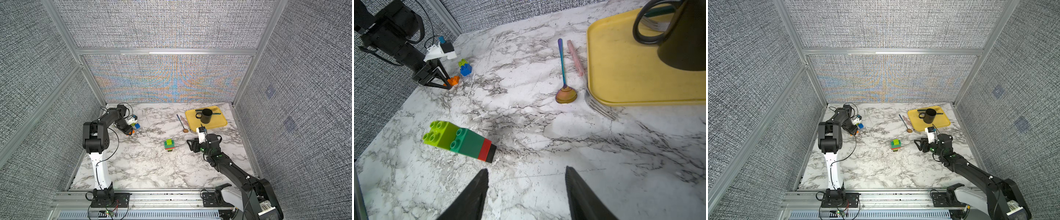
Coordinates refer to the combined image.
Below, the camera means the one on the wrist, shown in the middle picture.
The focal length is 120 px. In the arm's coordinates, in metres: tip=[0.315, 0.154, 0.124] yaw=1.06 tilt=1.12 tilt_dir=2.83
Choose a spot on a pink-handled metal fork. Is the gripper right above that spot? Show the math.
Pink-handled metal fork: pixel (575, 57)
Spot straight below the gripper: (555, 188)
Error right in the picture ≈ 0.078 m
Error up in the picture ≈ 0.229 m
Picture right, in the arm's axes = (cos(yaw), sin(yaw)) = (cos(1.06), sin(1.06)) = (0.489, 0.872)
Picture up, in the arm's axes = (-sin(yaw), cos(yaw)) = (-0.872, 0.489)
Move = error right × picture right + error up × picture up = 0.078 × (0.489, 0.872) + 0.229 × (-0.872, 0.489) = (-0.162, 0.180) m
Target = tip + move = (0.315, 0.154) + (-0.162, 0.180) = (0.153, 0.334) m
Length of the move = √((-0.162)² + 0.180²) = 0.242 m
Lined up (within 0.02 m)? 0.242 ≥ 0.02, so no
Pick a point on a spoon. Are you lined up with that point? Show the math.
Spoon: pixel (561, 66)
Spot straight below the gripper: (555, 188)
Error right in the picture ≈ 0.048 m
Error up in the picture ≈ 0.222 m
Picture right, in the arm's axes = (cos(yaw), sin(yaw)) = (cos(1.06), sin(1.06)) = (0.489, 0.872)
Picture up, in the arm's axes = (-sin(yaw), cos(yaw)) = (-0.872, 0.489)
Move = error right × picture right + error up × picture up = 0.048 × (0.489, 0.872) + 0.222 × (-0.872, 0.489) = (-0.170, 0.150) m
Target = tip + move = (0.315, 0.154) + (-0.170, 0.150) = (0.145, 0.304) m
Length of the move = √((-0.170)² + 0.150²) = 0.227 m
Lined up (within 0.02 m)? 0.227 ≥ 0.02, so no
